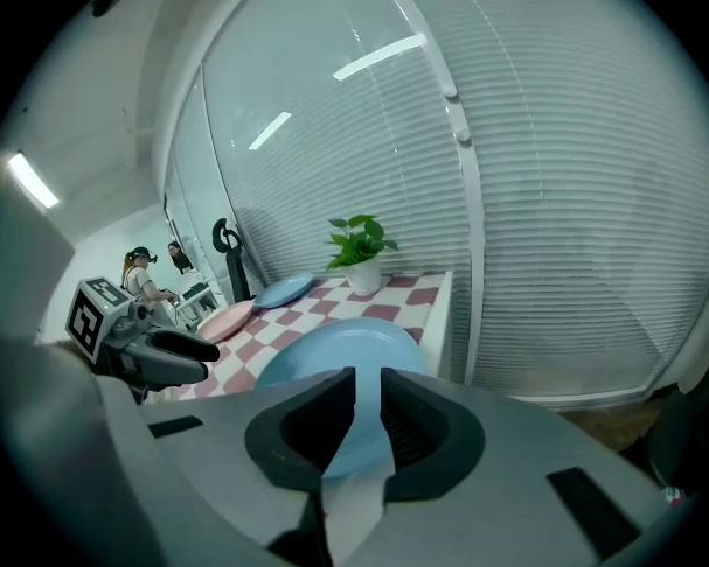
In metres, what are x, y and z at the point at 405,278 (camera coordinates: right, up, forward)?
(0.147, 0.015, 0.490)

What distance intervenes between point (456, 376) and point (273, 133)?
124.3 centimetres

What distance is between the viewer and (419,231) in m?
0.46

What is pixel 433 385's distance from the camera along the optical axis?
0.250 ft

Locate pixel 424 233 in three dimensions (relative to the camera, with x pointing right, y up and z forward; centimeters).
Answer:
(19.4, 13.9, 45.7)

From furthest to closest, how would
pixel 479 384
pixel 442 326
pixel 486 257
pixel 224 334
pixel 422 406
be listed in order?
pixel 479 384, pixel 224 334, pixel 486 257, pixel 442 326, pixel 422 406

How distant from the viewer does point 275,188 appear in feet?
2.15

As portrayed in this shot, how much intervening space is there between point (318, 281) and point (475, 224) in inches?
22.58

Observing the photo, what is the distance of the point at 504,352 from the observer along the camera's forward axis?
0.48 meters

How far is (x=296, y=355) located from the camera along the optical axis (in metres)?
0.30

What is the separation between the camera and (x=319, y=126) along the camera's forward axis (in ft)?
1.44

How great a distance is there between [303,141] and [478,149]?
1.745 ft

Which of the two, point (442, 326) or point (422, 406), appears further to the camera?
point (442, 326)

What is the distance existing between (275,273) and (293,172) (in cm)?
58.2

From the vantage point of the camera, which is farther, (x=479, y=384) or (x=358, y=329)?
(x=479, y=384)

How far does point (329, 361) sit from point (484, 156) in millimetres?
529

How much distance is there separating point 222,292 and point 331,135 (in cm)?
135.2

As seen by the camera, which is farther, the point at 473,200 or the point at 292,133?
the point at 292,133

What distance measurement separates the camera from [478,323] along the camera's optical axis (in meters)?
0.47

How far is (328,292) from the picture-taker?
57.2 cm

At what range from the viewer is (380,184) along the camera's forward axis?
0.45 metres

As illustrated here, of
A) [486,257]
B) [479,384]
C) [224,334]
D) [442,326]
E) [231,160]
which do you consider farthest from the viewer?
[231,160]

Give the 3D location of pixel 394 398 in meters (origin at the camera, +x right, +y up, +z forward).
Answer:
(0.022, -0.065, 0.087)
